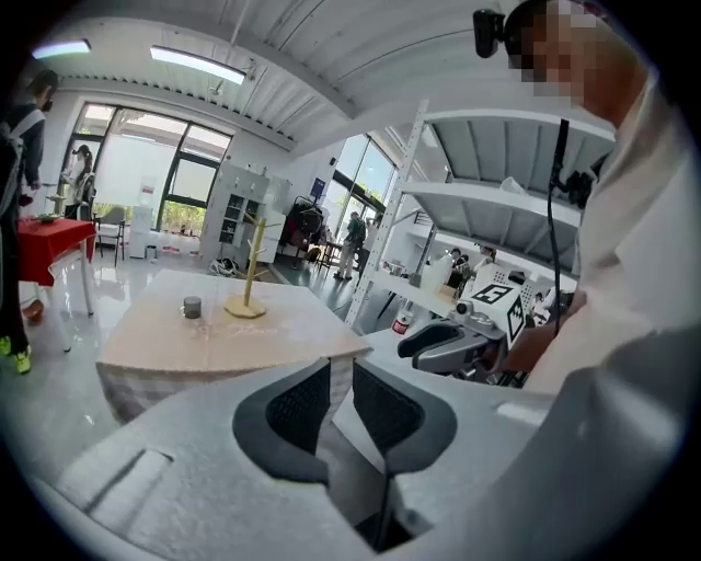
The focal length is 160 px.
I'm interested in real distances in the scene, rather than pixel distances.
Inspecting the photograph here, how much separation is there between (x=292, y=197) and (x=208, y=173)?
75.82 inches

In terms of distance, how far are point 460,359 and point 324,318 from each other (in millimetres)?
633

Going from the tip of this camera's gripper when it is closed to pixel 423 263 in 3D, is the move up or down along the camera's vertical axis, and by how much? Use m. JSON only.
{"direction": "up", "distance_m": 0.155}

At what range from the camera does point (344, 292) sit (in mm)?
3171

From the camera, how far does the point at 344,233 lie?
17.461ft

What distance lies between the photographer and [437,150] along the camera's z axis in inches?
170.63

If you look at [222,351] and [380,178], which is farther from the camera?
[380,178]

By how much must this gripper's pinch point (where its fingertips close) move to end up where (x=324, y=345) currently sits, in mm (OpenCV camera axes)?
(-85, 181, 429)

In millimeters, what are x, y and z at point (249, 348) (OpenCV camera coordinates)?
(-268, 197, 395)

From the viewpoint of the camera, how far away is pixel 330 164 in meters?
3.766

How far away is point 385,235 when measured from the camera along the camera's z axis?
2.337ft

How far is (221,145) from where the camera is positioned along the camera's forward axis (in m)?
2.391

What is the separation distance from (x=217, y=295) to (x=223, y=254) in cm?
275.0

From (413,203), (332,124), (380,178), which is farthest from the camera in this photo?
(413,203)

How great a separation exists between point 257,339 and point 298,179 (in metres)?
3.937

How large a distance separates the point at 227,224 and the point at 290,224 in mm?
1305

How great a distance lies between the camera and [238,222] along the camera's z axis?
261.2 centimetres

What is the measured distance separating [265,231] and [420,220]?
6435 millimetres

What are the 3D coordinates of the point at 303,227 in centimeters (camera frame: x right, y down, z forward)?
(-89.7, -104.0, 330.1)

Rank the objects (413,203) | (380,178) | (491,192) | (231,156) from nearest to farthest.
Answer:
(491,192)
(231,156)
(380,178)
(413,203)

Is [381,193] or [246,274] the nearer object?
[246,274]

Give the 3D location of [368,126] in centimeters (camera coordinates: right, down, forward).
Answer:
(27.5, -194.0, 168.3)

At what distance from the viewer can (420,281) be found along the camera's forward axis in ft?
2.230

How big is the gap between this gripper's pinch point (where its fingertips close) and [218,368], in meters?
0.386

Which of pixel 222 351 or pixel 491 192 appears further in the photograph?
pixel 491 192

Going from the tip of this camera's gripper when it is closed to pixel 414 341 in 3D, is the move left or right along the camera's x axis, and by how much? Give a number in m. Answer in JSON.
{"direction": "right", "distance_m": 0.093}

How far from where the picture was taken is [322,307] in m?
0.850
